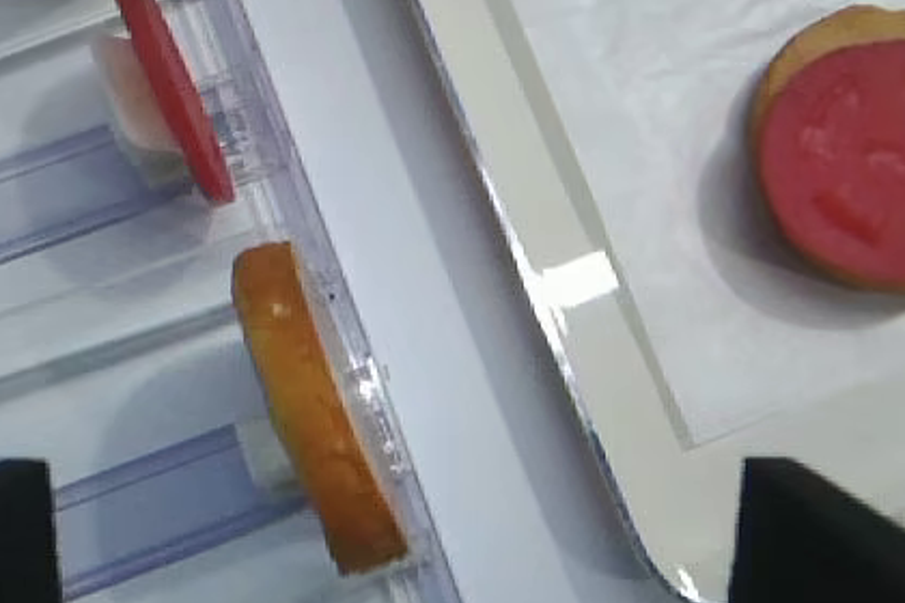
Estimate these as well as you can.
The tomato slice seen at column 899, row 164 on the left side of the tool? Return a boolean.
false

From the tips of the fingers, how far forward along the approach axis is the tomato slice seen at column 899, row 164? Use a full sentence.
The tomato slice seen at column 899, row 164 lies ahead of the gripper tips, along the gripper axis, by 21.7 cm.

